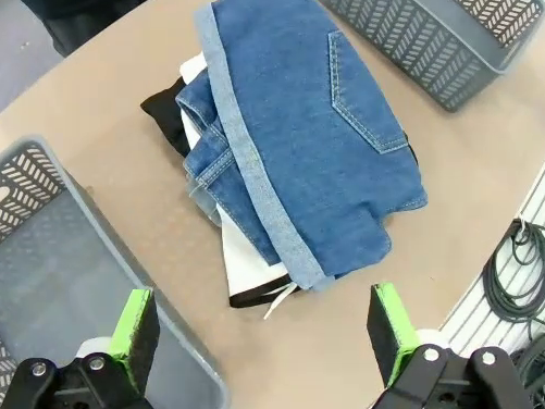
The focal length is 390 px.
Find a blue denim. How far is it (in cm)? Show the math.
Pixel: (301, 153)
Edge pixels: (209, 4), (356, 268)
Span in the image = sqrt((356 - 209)^2 + (268 - 4)^2) = 302 px
Real span ≈ 27.6 cm
Depth = focal length * real span / span in the image = 390 * 27.6 / 302 = 35.6 cm
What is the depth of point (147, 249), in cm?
42.7
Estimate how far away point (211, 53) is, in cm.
33.6
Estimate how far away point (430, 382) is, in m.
0.08
